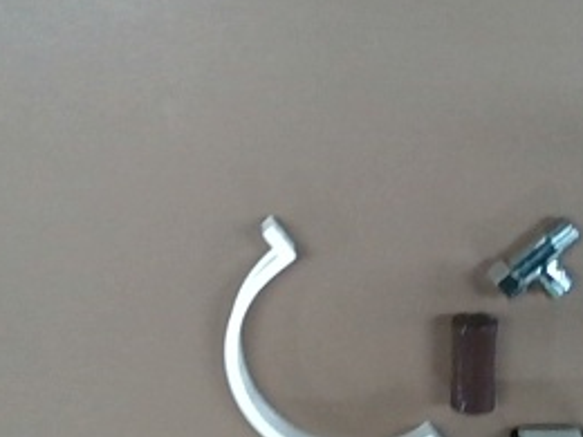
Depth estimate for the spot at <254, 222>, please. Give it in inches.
21.8 in

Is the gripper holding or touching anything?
No gripper is clearly visible in the photo, and nothing is seen being held.

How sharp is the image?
Slightly blurry and grainy

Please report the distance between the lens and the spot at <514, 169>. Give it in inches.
21.2 in

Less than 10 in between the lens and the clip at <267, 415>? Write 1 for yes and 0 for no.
0

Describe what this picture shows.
A curved white clip-like piece, a shiny metal T-shaped fitting, a dark brown cylinder and part of another object lie on a plain brownish-grey surface.

